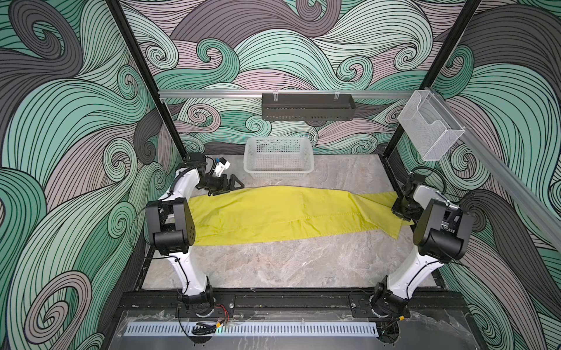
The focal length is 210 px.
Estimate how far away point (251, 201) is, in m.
1.01
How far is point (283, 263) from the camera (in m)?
0.85
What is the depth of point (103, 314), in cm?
69.2
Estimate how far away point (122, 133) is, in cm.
78.0
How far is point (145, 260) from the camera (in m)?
0.90
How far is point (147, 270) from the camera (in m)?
0.83
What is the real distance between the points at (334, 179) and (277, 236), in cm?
44.0
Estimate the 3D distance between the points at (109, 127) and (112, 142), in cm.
4.9
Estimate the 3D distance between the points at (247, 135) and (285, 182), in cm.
34.1
